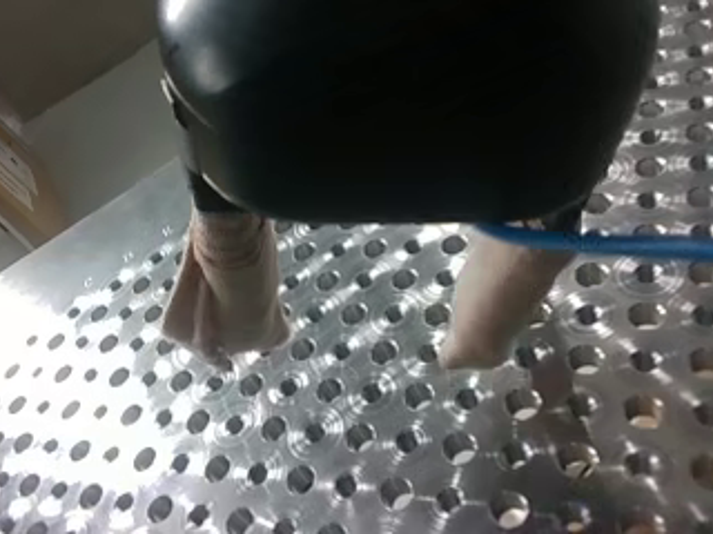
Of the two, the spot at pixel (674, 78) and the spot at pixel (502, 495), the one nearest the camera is the spot at pixel (502, 495).
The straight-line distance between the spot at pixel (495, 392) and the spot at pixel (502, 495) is 2.9 centimetres.
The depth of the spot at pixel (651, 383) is 16.9 centimetres.
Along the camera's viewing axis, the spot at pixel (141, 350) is 24.4 centimetres out.
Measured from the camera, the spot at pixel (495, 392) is 18.2 centimetres away.
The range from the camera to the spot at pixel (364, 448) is 18.5 centimetres.
